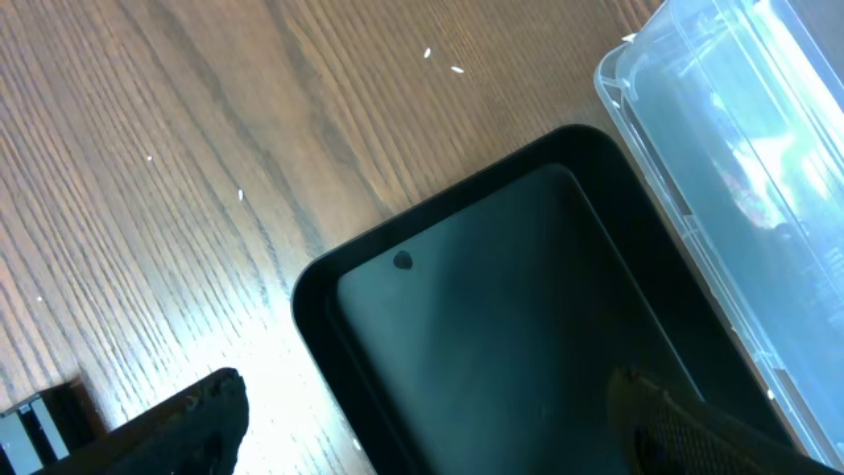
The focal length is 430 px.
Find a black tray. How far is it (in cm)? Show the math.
Location: (472, 314)
Opposite edges: (367, 451), (691, 277)
Size in the image = √((691 − 367)² + (451 − 277)²) = 368 px
True size ≈ 19.7 cm
Distance = focal length × true size / size in the image = 430 × 19.7 / 368 = 23.0 cm
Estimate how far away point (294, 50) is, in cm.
26.4
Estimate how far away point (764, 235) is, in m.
0.266
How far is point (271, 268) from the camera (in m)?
0.250
